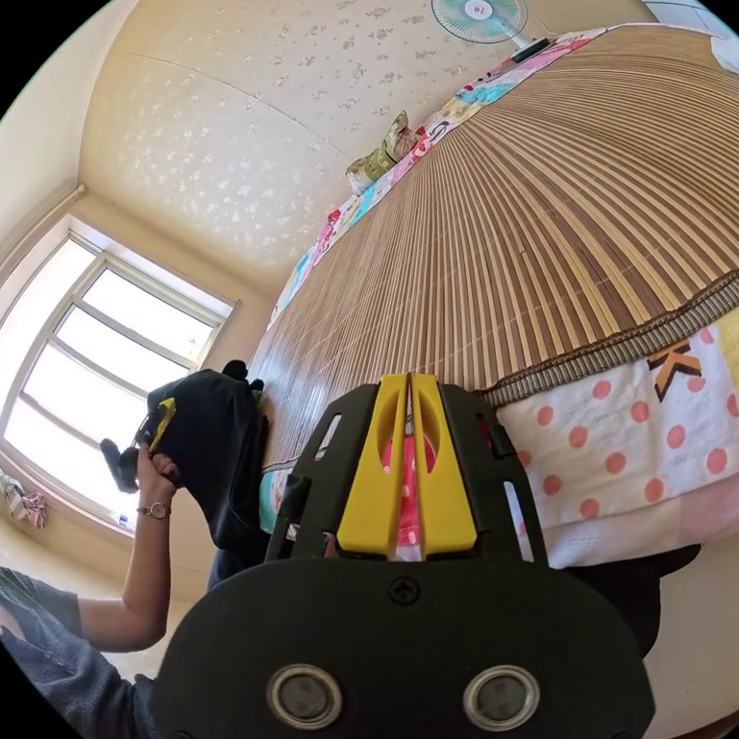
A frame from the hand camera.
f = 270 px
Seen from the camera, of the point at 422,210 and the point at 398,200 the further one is the point at 398,200.
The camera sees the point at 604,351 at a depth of one hundred nine millimetres.
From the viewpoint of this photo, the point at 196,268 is two thousand two hundred eighty-nine millimetres away.
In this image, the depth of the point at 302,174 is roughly one thousand six hundred eighty-one millimetres.
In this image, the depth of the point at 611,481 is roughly eighty-six millimetres.
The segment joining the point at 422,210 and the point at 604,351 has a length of four hundred seventy-six millimetres.
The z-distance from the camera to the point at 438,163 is five hundred seventy-four millimetres.
